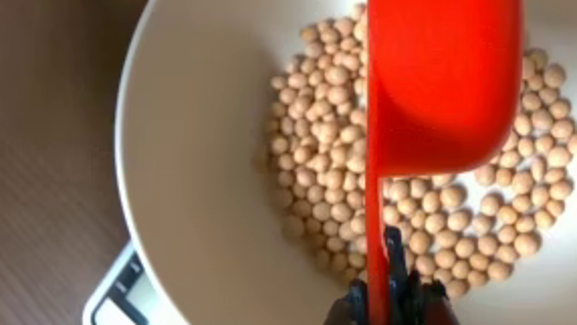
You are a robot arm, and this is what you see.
- Kindly provide the distance between pixel (293, 166) and pixel (505, 164). Answer in inches. Round it. Return JSON.
- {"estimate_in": 3}
- Depth ordering question: pixel (109, 275) in front of pixel (83, 1) relative to the camera? Return JSON.
- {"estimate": true}
- Which lies at a shorter distance from the camera: pixel (47, 87) or pixel (293, 166)? Return JSON.
- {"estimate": "pixel (293, 166)"}
- Can you tell if pixel (525, 208) is more than 4.5 inches away from the camera? Return JSON.
- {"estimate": true}
- Estimate the distance from the camera to pixel (505, 164). Answer in inches. Round it. Return JSON.
- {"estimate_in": 9}
- what depth is pixel (152, 245) at
Answer in inches. Round it. Return JSON.
- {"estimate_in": 8}
